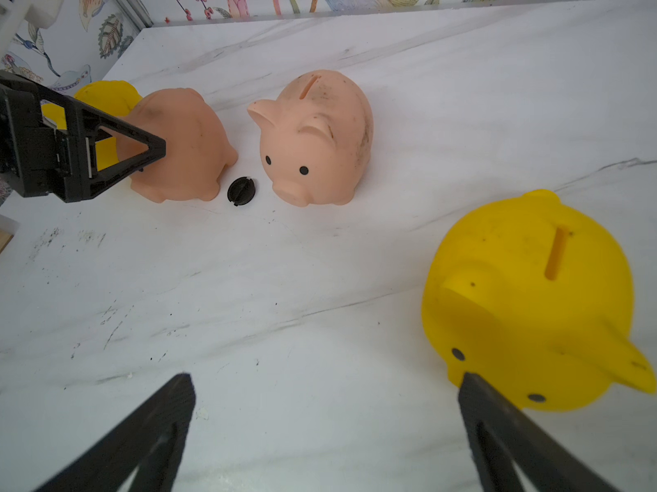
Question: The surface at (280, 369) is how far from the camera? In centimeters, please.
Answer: ~24.5 cm

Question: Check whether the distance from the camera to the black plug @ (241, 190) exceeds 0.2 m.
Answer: yes

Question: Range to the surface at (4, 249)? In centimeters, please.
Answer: ~39.9 cm

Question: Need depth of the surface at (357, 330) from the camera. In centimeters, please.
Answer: ~24.2 cm

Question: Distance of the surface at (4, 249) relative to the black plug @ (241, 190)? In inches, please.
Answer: ~15.3 in

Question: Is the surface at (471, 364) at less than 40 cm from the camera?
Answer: yes

